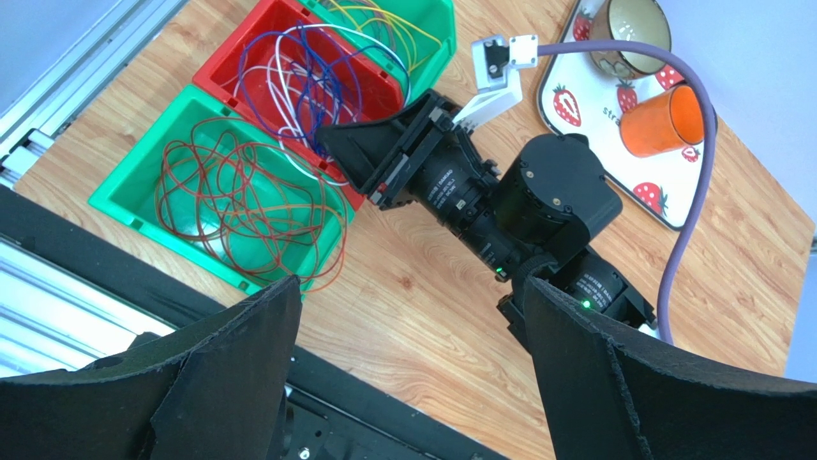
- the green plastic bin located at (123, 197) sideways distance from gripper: left by 22.7 cm
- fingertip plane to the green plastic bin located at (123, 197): 14.4 cm
